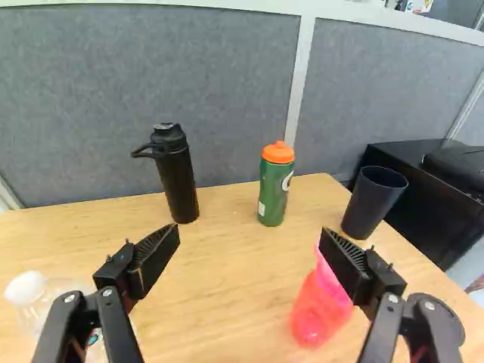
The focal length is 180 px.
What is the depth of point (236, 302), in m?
0.325
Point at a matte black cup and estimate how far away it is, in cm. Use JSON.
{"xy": [379, 187], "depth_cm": 35.5}
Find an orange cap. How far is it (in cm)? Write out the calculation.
Pixel: (277, 153)
Endpoints: (262, 152), (293, 152)
Apparent size = 293 - 262 = 31 px
Actual size: about 6.6 cm
Distance from the camera = focal length * actual size / apparent size = 180 * 6.6 / 31 = 38.3 cm
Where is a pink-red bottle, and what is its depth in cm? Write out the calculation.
Pixel: (323, 305)
Endpoints: (300, 293), (350, 312)
Apparent size = sqrt((350 - 300)^2 + (312 - 293)^2) = 53 px
Actual size: about 6.3 cm
Distance from the camera = focal length * actual size / apparent size = 180 * 6.3 / 53 = 21.4 cm
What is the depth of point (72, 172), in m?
0.511
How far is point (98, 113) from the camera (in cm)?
45.0
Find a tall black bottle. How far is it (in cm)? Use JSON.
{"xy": [169, 145], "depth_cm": 35.2}
